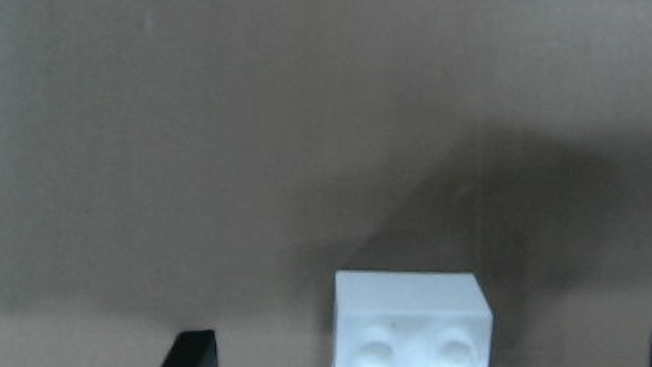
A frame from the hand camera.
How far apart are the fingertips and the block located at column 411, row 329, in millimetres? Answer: 17
